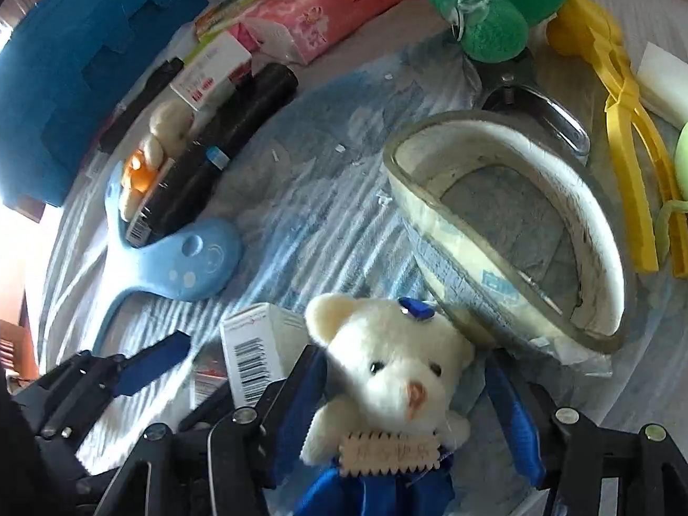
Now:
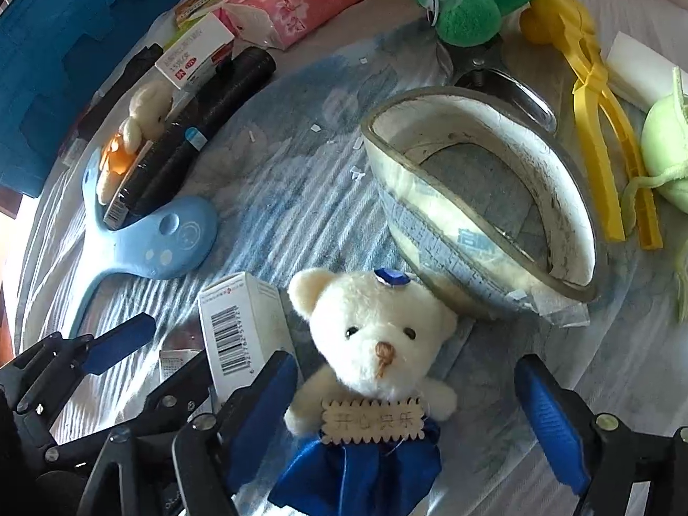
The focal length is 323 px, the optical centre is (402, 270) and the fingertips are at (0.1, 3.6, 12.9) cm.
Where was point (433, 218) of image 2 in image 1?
[458, 257]
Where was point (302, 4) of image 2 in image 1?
[322, 17]
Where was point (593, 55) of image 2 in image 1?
[623, 69]
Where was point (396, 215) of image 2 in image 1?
[421, 250]
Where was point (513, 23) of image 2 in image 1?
[540, 34]
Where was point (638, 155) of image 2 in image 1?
[672, 176]
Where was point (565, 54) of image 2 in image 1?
[595, 67]
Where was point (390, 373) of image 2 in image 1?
[419, 414]
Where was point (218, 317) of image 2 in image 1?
[241, 348]
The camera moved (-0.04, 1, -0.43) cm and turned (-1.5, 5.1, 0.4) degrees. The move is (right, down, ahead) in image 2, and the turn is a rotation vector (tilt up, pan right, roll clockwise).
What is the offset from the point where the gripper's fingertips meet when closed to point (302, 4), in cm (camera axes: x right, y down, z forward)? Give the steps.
In image 1: (322, 17)
Lens distortion: too large to triangulate
Depth by eye ≈ 17.9 cm
Right of the camera ≈ -7.8 cm
Down from the camera ≈ -20.8 cm
From the fingertips = (right, down, depth) − fingertips = (-7.8, -20.8, 17.9) − (0.1, 3.6, 12.9) = (-7.9, -24.4, 5.0) cm
Is that point where the fingertips would close? no
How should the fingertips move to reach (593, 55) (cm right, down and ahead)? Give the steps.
In image 1: (623, 69)
Lens distortion: too large to triangulate
Depth by eye ≈ 13.8 cm
Right of the camera ≈ 11.6 cm
Down from the camera ≈ -13.1 cm
From the fingertips = (right, down, depth) − fingertips = (11.6, -13.1, 13.8) − (0.1, 3.6, 12.9) = (11.5, -16.7, 0.9) cm
Is that point where the fingertips would close? no
